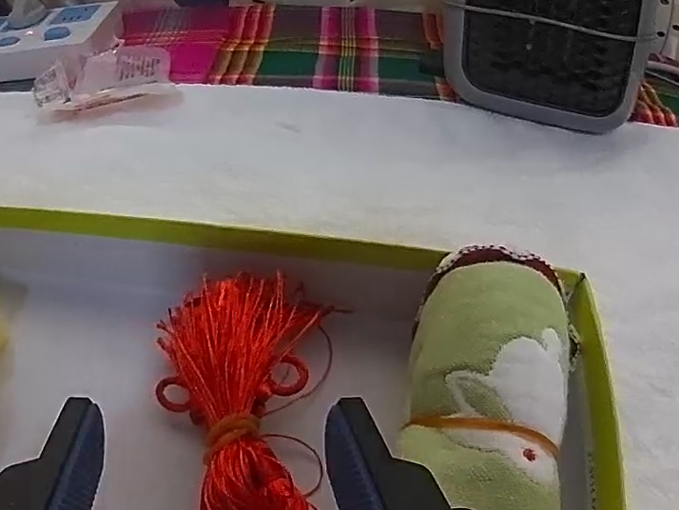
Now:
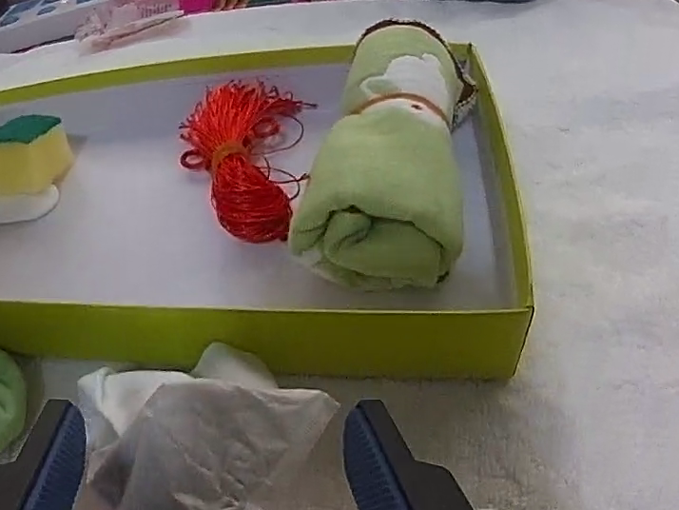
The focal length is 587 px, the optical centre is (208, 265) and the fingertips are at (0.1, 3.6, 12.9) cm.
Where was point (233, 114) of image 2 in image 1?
[241, 352]
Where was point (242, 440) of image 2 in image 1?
out of view
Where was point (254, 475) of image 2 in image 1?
out of view
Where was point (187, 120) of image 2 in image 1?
[171, 319]
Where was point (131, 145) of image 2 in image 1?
[88, 313]
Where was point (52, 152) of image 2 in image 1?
out of view
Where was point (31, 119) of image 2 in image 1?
out of view
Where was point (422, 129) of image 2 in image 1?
[534, 494]
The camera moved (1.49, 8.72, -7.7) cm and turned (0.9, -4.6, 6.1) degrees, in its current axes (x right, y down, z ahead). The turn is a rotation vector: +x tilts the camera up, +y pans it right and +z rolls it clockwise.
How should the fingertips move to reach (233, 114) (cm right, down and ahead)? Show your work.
In image 1: (241, 352)
Lens distortion: small
With the camera's turn undone = (241, 352) rotated by (-0.9, 4.6, -6.1) degrees = (298, 356)
Shift in y = 356 - 114 = 242 px
Pixels from centre = 356 - 265 = 91 px
Depth = (focal length × move down - pixels from centre × move ahead) / shift = (587 × 8.72 - 91 × (-7.7)) / 242 = (5118.64 - (-700.7)) / 242 = 5819.34 / 242 = 24.0 cm
Right of the camera = (x - centre x) × depth / focal length = (233 - 208) × 24.0 / 587 = 1.0 cm
Down from the camera = (y - centre y) × depth / focal length = (114 - 265) × 24.0 / 587 = -6.2 cm
Offset = (right, down, depth) - fingertips = (1.0, -6.2, 24.0) - (0.1, 3.6, 12.9) = (0.9, -9.8, 11.1) cm
Would closing now pinch that exact spot? no
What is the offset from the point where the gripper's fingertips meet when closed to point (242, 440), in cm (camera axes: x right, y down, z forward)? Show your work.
In image 1: out of view, so can't triangulate
Depth ≈ 11.6 cm
Right of the camera = (x - centre x) × depth / focal length = (242 - 208) × 11.6 / 587 = 0.7 cm
Down from the camera = (y - centre y) × depth / focal length = (440 - 265) × 11.6 / 587 = 3.5 cm
Offset = (right, down, depth) - fingertips = (0.7, 3.5, 11.6) - (0.1, 3.6, 12.9) = (0.6, -0.1, -1.3) cm
Would closing now pinch that exact spot? yes
